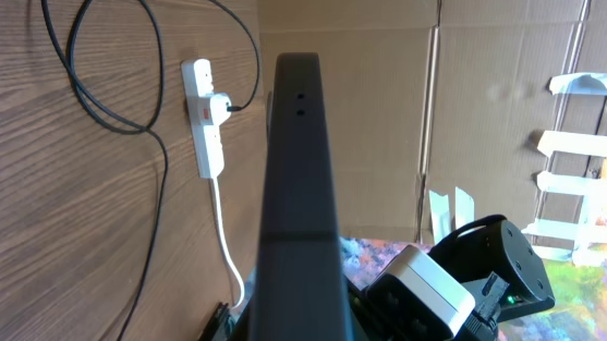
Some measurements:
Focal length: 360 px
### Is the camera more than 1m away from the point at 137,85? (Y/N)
N

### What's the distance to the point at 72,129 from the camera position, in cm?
~37.2cm

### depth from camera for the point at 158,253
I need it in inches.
~20.8in

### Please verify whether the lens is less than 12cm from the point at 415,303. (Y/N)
N

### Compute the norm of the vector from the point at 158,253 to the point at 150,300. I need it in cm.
~6.7cm

